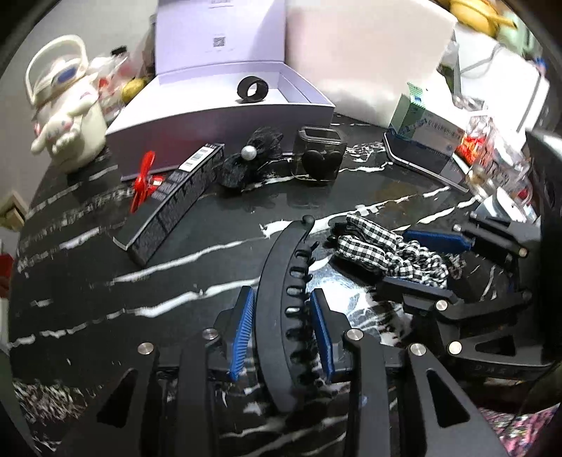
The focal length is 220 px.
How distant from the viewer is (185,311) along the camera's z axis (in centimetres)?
12.0

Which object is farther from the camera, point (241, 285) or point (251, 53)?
point (251, 53)

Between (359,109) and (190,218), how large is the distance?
0.292m

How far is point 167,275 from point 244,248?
58mm

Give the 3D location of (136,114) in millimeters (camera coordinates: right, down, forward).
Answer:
(-179, -154, 192)

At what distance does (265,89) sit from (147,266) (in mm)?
293

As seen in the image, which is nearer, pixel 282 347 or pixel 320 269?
pixel 282 347

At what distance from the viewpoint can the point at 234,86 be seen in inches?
12.07

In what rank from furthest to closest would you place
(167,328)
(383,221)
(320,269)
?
(383,221) → (320,269) → (167,328)

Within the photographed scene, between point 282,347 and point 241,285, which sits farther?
point 241,285

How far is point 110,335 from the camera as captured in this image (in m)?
0.102

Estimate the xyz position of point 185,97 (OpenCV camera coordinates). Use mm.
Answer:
(-163, -242, 289)

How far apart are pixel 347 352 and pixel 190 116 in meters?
0.197

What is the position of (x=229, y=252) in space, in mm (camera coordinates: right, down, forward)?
(-35, 10, 146)

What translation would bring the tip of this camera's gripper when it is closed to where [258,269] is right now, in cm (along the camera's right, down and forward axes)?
(-1.4, -1.4, 1.1)

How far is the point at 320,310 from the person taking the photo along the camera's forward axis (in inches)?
3.85

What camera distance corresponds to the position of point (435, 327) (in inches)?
3.43

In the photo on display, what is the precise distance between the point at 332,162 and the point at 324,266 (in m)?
0.088

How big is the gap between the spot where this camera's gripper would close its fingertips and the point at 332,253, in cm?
5.0

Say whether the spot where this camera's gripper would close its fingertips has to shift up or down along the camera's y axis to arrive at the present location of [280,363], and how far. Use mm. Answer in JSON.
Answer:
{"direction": "down", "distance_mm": 27}

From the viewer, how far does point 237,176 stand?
0.162 meters

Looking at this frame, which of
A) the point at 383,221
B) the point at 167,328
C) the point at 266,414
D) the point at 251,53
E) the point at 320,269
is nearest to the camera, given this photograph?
the point at 266,414

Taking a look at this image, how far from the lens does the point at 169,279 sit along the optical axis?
0.428 feet

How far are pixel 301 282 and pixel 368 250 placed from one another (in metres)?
0.049

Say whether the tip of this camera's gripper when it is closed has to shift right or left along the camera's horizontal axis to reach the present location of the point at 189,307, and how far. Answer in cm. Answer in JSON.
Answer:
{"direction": "left", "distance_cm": 5.7}

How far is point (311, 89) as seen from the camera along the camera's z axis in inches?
8.43

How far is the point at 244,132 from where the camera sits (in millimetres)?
180
